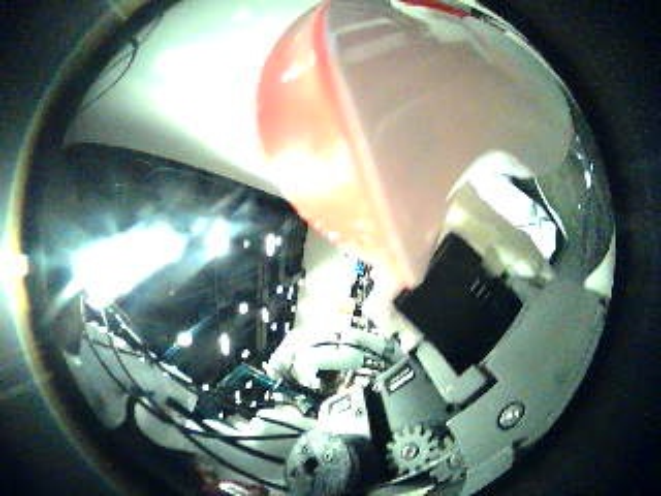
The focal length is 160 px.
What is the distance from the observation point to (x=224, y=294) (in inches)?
117.63

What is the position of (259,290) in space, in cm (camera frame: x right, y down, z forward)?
(-198.9, 129.4, 402.9)

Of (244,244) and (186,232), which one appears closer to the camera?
(186,232)

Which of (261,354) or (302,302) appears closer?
(261,354)

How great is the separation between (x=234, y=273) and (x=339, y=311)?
12.083 feet

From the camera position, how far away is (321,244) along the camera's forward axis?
588.3cm

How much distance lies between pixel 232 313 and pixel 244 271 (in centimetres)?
107.4

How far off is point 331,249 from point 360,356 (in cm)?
527.7

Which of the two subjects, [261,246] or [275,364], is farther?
[261,246]

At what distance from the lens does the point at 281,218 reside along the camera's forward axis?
15.050 ft

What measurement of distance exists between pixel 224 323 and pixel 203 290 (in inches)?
41.49

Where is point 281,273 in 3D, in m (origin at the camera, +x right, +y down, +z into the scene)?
(-1.606, 0.987, 4.981)

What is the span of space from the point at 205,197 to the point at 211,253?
1.09 meters

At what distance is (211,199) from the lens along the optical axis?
8.113 ft

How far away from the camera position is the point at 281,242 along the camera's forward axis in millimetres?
4755

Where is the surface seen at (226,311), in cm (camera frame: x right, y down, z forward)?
(-243.2, 156.4, 304.2)

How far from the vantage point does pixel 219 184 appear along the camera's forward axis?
2.57 metres

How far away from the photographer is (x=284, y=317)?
211.88 inches

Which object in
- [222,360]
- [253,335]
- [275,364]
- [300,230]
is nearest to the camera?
[275,364]

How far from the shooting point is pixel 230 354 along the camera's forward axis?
10.032 ft

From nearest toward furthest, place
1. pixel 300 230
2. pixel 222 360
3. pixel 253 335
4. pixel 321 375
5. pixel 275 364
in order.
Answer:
pixel 275 364, pixel 321 375, pixel 222 360, pixel 253 335, pixel 300 230

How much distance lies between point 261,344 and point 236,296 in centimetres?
206.4

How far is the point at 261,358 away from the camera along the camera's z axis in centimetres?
421.6
